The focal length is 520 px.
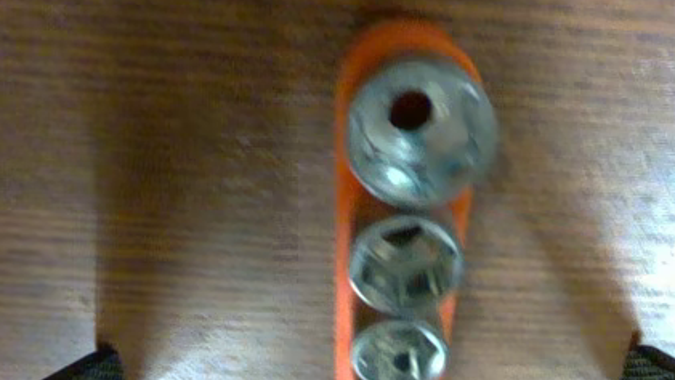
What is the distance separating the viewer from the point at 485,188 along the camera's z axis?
0.259ft

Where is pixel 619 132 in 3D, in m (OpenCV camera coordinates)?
(0.042, -0.009, 0.073)

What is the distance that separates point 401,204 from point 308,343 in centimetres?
4.7

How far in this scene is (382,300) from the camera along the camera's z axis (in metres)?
0.064

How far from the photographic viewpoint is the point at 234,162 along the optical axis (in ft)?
0.262

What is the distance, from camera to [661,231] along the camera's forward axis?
8.0cm

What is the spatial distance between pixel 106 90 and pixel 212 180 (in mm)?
19

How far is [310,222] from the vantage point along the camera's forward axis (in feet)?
0.275

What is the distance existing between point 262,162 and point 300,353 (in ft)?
0.126

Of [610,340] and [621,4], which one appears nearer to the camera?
[621,4]

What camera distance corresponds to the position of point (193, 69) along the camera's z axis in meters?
0.074

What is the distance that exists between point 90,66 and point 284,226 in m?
0.036

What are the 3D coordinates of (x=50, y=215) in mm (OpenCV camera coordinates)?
(-45, 4, 86)

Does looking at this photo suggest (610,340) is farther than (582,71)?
Yes

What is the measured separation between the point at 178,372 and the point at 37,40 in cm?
6.2

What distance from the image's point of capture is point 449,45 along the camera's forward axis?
68 mm

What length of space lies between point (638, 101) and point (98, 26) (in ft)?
0.248

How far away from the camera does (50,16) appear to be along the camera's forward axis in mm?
72

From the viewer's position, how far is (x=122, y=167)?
0.267 feet

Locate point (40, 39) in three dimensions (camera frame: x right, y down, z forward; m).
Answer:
(-0.040, -0.020, 0.073)
